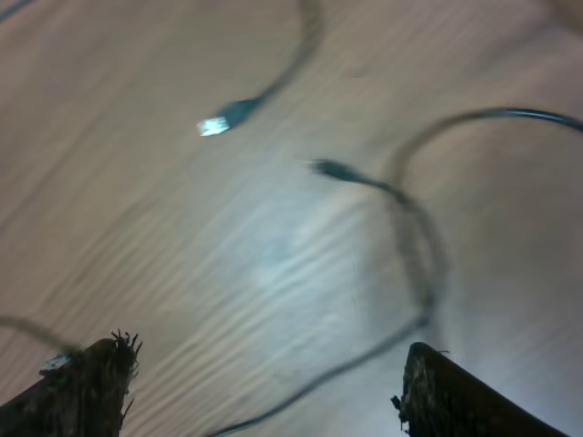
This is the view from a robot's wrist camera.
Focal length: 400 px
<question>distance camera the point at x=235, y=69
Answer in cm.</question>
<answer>Its depth is about 32.2 cm.</answer>
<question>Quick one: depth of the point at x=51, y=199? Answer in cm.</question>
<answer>36.1 cm from the camera.</answer>
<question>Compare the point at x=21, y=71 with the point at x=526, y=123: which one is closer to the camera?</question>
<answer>Closer: the point at x=526, y=123</answer>
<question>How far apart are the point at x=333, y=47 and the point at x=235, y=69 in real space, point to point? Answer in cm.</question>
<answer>Around 8.1 cm.</answer>
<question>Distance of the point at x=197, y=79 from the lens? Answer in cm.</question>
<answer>Estimated at 32.9 cm.</answer>
